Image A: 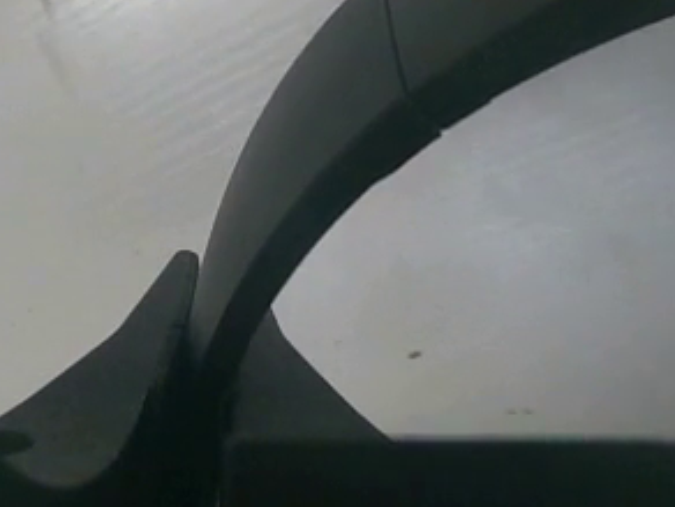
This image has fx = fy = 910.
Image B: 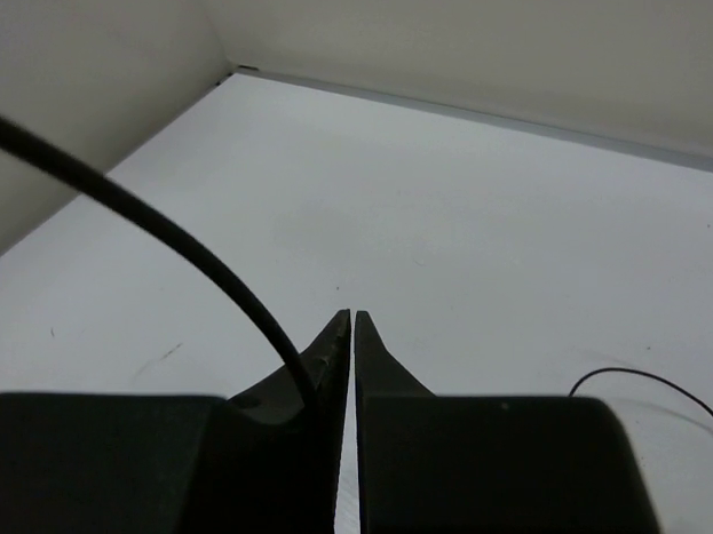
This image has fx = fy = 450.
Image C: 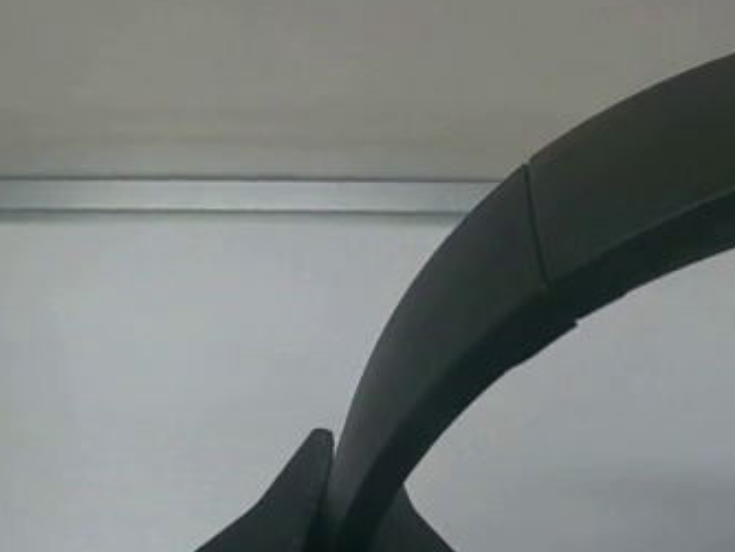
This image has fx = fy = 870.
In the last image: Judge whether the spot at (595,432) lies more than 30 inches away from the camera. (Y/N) N.
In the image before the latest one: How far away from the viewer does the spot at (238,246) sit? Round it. 19 inches.
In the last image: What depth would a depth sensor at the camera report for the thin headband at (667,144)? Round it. 3 inches.
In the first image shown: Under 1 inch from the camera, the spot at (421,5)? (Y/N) N.
